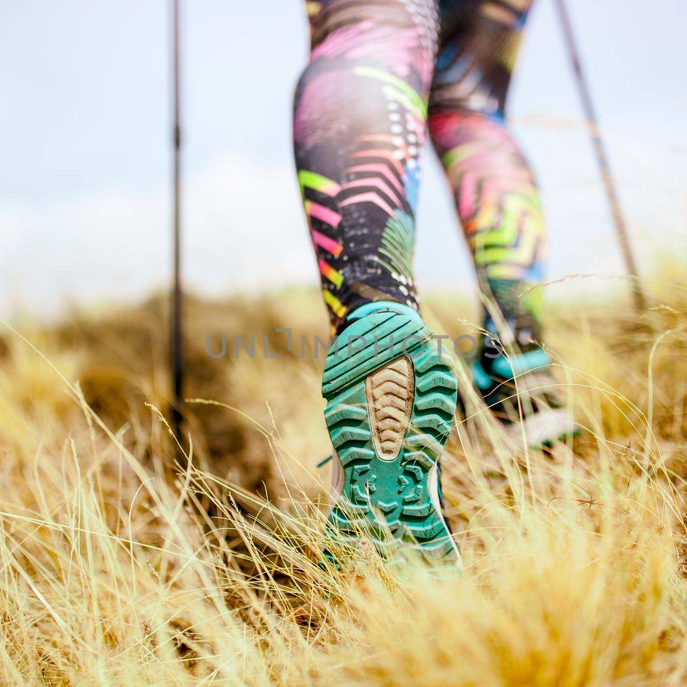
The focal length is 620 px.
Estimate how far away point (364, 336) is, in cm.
47.9
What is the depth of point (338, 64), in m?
0.548
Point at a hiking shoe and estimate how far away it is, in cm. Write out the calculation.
Pixel: (389, 436)
Opposite edges: (379, 302), (400, 561)
Apparent size = √((400 - 379)² + (561 - 302)²) = 260 px
Real size ≈ 20.0 cm
Distance = focal length · real size / apparent size = 620 · 20.0 / 260 = 47.7 cm
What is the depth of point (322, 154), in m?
0.532
